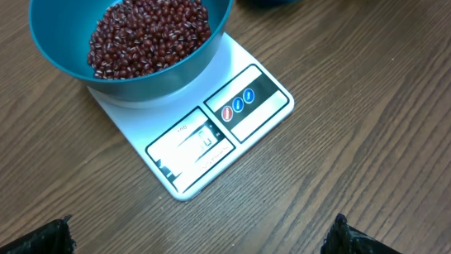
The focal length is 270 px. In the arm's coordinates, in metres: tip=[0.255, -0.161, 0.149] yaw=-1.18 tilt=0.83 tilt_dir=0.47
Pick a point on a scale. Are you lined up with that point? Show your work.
Scale: pixel (190, 130)
Spot straight below the gripper: (216, 241)
Offset right in the picture: about -0.024 m
Offset up in the picture: about 0.099 m
Picture right, in the arm's axes = (cos(yaw), sin(yaw)) = (cos(-1.18), sin(-1.18)) = (0.381, -0.925)
Picture up, in the arm's axes = (-sin(yaw), cos(yaw)) = (0.925, 0.381)
Move = offset right * picture right + offset up * picture up = -0.024 * (0.381, -0.925) + 0.099 * (0.925, 0.381) = (0.082, 0.060) m
Target = tip + move = (0.255, -0.161) + (0.082, 0.060) = (0.337, -0.101) m
Distance to move = sqrt(0.082^2 + 0.060^2) = 0.102 m
Lined up (within 0.02 m)? 0.102 >= 0.02, so no
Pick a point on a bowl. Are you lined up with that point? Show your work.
Bowl: pixel (65, 11)
Spot straight below the gripper: (216, 241)
Offset right in the picture: about -0.137 m
Offset up in the picture: about 0.197 m
Picture right, in the arm's axes = (cos(yaw), sin(yaw)) = (cos(-1.18), sin(-1.18)) = (0.381, -0.925)
Picture up, in the arm's axes = (-sin(yaw), cos(yaw)) = (0.925, 0.381)
Move = offset right * picture right + offset up * picture up = -0.137 * (0.381, -0.925) + 0.197 * (0.925, 0.381) = (0.130, 0.202) m
Target = tip + move = (0.255, -0.161) + (0.130, 0.202) = (0.385, 0.041) m
Distance to move = sqrt(0.130^2 + 0.202^2) = 0.240 m
Lined up (within 0.02 m)? 0.240 >= 0.02, so no
